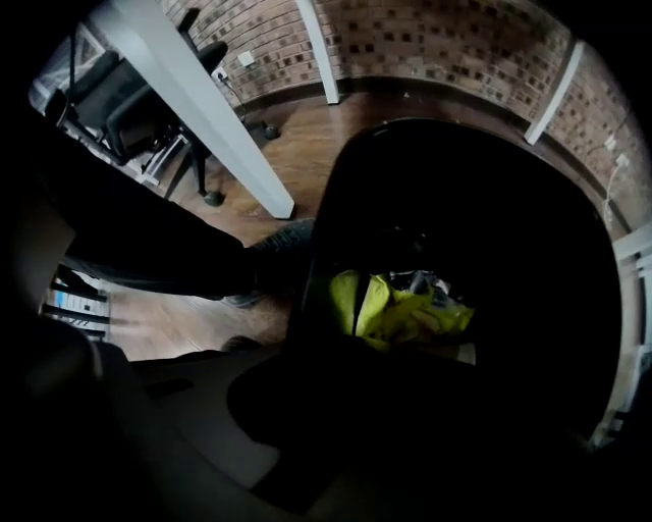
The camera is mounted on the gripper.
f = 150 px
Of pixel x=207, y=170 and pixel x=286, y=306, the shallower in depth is pixel x=286, y=306.
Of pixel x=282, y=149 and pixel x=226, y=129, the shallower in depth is pixel x=226, y=129.
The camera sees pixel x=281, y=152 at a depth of 503 millimetres.
